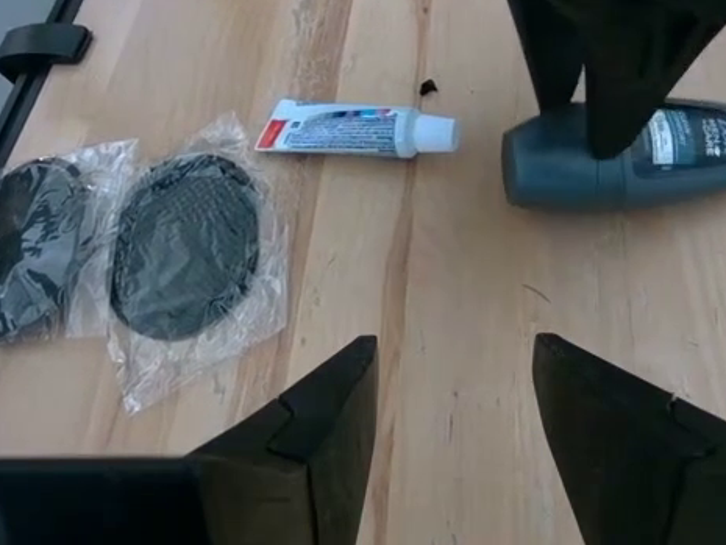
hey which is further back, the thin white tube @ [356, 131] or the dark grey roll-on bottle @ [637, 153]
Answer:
the thin white tube
